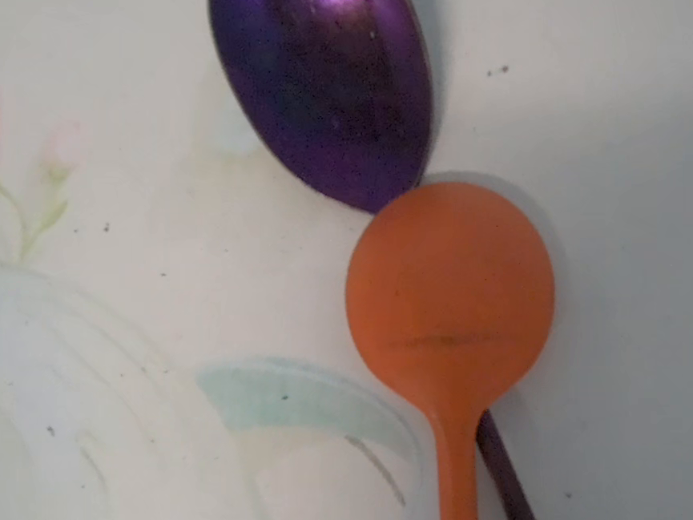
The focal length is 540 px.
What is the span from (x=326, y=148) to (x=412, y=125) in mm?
19

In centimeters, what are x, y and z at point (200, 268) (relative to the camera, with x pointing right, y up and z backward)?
(-3.3, -0.3, -13.5)

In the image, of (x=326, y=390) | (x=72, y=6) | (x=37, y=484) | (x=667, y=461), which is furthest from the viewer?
(x=72, y=6)

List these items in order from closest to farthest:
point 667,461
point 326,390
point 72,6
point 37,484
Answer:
point 667,461 < point 326,390 < point 37,484 < point 72,6

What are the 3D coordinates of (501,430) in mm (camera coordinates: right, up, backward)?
(32, -33, -105)

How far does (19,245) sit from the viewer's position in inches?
6.05

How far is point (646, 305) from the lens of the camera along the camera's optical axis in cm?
10.0

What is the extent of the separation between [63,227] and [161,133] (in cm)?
3.4

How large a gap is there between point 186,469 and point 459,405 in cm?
6.8

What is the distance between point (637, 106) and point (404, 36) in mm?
49

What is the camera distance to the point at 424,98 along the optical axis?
116 mm

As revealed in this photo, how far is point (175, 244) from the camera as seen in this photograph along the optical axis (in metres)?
0.138

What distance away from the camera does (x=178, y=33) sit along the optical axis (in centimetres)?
14.8

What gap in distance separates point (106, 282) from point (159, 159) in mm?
31

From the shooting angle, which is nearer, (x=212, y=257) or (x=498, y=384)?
(x=498, y=384)

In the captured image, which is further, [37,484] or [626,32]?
[37,484]

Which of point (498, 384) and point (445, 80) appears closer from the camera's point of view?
point (498, 384)

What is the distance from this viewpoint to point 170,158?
0.143m

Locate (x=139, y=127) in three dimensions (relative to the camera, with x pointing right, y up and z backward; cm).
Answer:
(-4.9, 2.9, -14.7)

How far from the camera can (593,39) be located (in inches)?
4.46

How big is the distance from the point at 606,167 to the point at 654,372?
40 millimetres

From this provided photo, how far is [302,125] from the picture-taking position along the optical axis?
0.121 m

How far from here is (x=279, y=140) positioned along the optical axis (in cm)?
12.3
